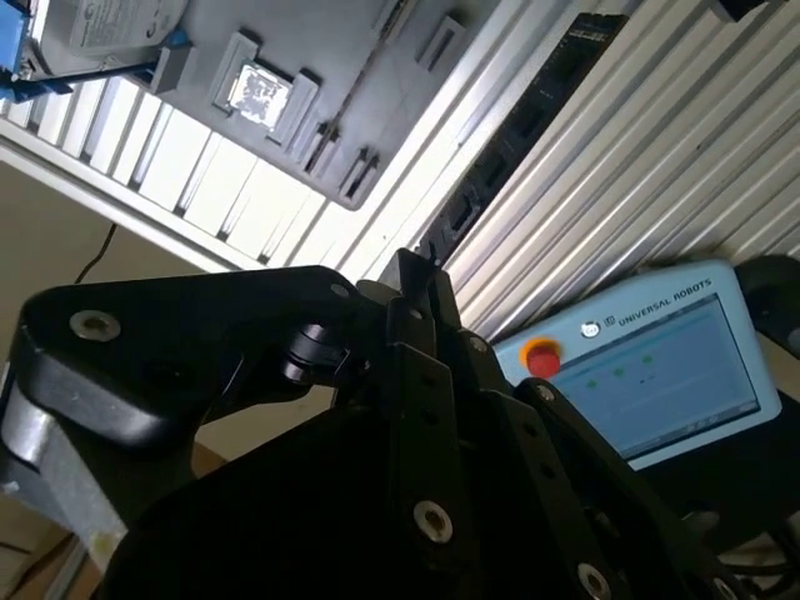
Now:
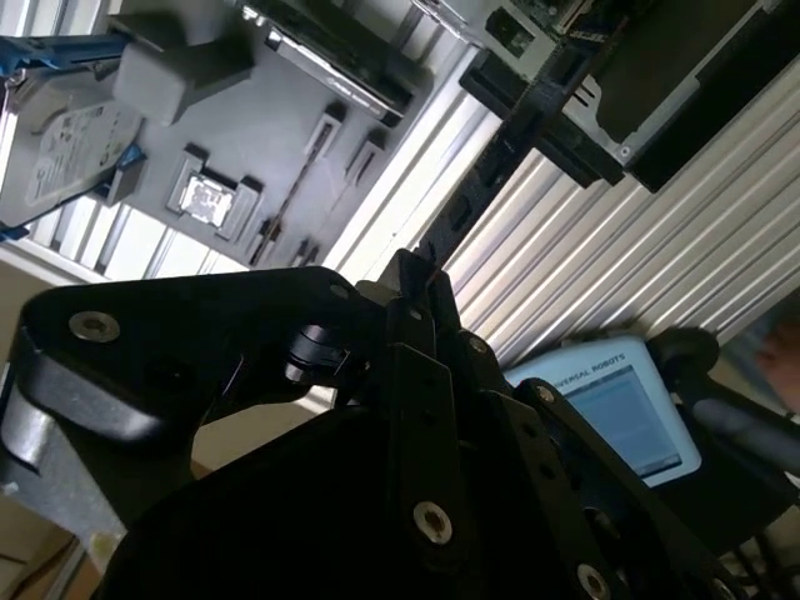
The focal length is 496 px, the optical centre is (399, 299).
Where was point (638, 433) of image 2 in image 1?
[715, 374]
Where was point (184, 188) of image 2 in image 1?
[235, 79]
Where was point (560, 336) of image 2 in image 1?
[636, 263]
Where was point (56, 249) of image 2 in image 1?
[87, 161]
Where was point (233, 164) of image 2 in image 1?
[289, 53]
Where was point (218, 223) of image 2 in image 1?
[270, 123]
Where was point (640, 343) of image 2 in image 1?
[727, 267]
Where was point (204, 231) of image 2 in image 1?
[254, 134]
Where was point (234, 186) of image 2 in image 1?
[290, 79]
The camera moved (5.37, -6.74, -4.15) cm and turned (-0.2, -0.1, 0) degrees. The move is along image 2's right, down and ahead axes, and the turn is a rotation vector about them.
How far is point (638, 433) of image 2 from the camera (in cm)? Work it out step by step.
In image 1: (715, 374)
Lens distortion: small
Without the rotation = (715, 374) rotated by (0.2, 0.1, 0) degrees = (716, 372)
Disparity in x = 716 - 638 = 78 px
Pixels from centre = 716 - 399 = 317 px
Depth = (focal length * move right - pixels from centre * move ahead) / disparity = (496 * 5.37 - 317 * (-4.15)) / 78 = (2663.52 - (-1315.55)) / 78 = 3979.07 / 78 = 51.0 cm
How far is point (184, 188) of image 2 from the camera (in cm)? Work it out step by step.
In image 1: (235, 79)
Lens distortion: small
Without the rotation = (235, 79) rotated by (0.2, 0.1, 0) degrees = (236, 77)
Disparity in y = 77 - 188 = -111 px
Pixels from centre = 77 - 299 = -222 px
Depth = (focal length * move down - pixels from centre * move ahead) / disparity = (496 * (-6.74) - (-222) * (-4.15)) / (-111) = (-3343.04 - 921.3) / (-111) = -4264.34 / (-111) = 38.4 cm
